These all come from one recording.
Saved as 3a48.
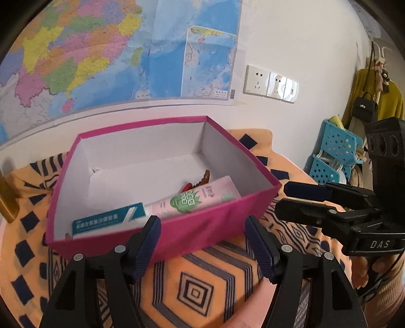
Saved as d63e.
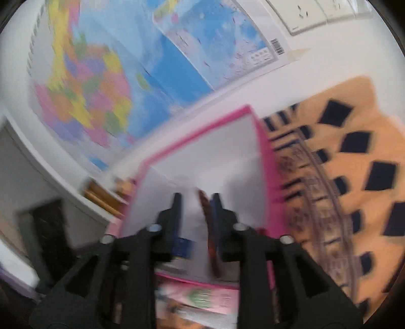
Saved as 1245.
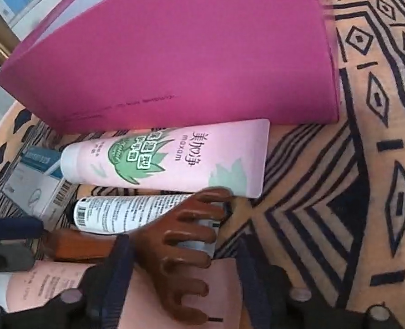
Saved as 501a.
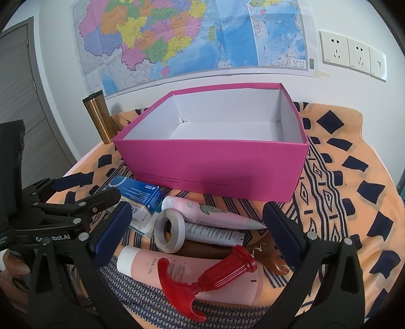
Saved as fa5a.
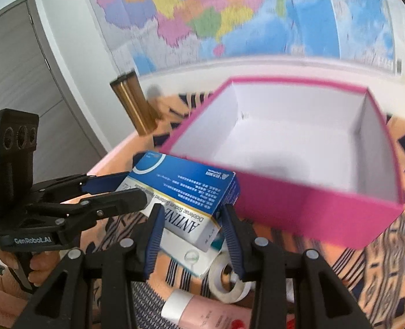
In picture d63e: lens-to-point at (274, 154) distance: 261 mm
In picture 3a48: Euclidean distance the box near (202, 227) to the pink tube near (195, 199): 55 mm
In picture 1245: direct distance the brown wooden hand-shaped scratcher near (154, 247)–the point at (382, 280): 100 mm
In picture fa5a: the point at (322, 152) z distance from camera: 262 mm
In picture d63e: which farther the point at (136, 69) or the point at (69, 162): the point at (69, 162)
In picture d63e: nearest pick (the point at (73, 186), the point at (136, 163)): the point at (136, 163)
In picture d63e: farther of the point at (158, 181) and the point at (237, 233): the point at (158, 181)
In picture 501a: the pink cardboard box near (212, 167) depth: 195 mm
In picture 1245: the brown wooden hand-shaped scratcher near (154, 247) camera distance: 119 mm
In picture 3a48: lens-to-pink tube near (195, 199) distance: 213 mm
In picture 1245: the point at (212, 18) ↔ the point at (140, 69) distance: 61 mm
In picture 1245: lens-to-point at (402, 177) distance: 106 mm
